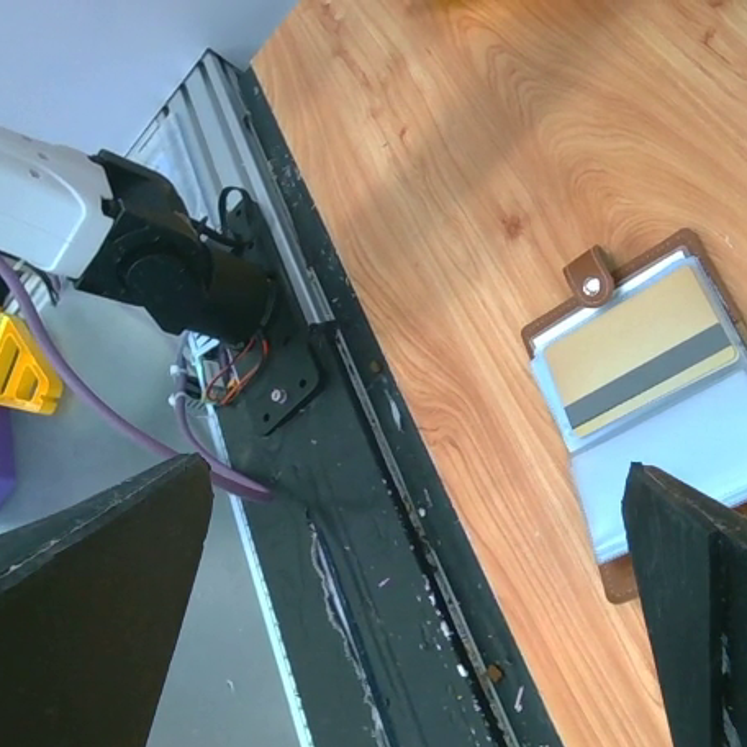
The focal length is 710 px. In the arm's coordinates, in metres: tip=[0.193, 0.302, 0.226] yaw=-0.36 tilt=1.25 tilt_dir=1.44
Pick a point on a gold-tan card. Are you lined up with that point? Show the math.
Gold-tan card: at (647, 369)
Spot straight below the gripper: (700, 542)
Offset right in the image ≈ -0.012 m
Offset up in the image ≈ 0.081 m
Image right, in the arm's axes = (cos(yaw), sin(yaw)) = (cos(-0.36), sin(-0.36)) = (0.936, -0.352)
Image up, in the arm's axes = (-sin(yaw), cos(yaw)) = (0.352, 0.936)
Move = offset right · image right + offset up · image up = -0.012 · (0.936, -0.352) + 0.081 · (0.352, 0.936) = (0.017, 0.080) m
Goal = tip + move = (0.193, 0.302) + (0.017, 0.080) = (0.210, 0.382) m
Length of the move = √(0.017² + 0.080²) = 0.082 m
Lined up (within 0.02 m)? 0.082 ≥ 0.02, so no
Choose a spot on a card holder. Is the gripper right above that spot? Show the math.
Card holder: at (719, 452)
Spot straight below the gripper: (700, 542)
Offset right in the image ≈ 0.019 m
Offset up in the image ≈ 0.034 m
Image right, in the arm's axes = (cos(yaw), sin(yaw)) = (cos(-0.36), sin(-0.36)) = (0.936, -0.352)
Image up, in the arm's axes = (-sin(yaw), cos(yaw)) = (0.352, 0.936)
Move = offset right · image right + offset up · image up = 0.019 · (0.936, -0.352) + 0.034 · (0.352, 0.936) = (0.030, 0.025) m
Goal = tip + move = (0.193, 0.302) + (0.030, 0.025) = (0.223, 0.327) m
Length of the move = √(0.030² + 0.025²) = 0.039 m
Lined up (within 0.02 m)? 0.039 ≥ 0.02, so no
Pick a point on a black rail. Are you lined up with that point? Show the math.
Black rail: at (330, 475)
Spot straight below the gripper: (700, 542)
Offset right in the image ≈ -0.231 m
Offset up in the image ≈ 0.055 m
Image right, in the arm's axes = (cos(yaw), sin(yaw)) = (cos(-0.36), sin(-0.36)) = (0.936, -0.352)
Image up, in the arm's axes = (-sin(yaw), cos(yaw)) = (0.352, 0.936)
Move = offset right · image right + offset up · image up = -0.231 · (0.936, -0.352) + 0.055 · (0.352, 0.936) = (-0.197, 0.133) m
Goal = tip + move = (0.193, 0.302) + (-0.197, 0.133) = (-0.004, 0.435) m
Length of the move = √((-0.197)² + 0.133²) = 0.238 m
Lined up (within 0.02 m)? 0.238 ≥ 0.02, so no
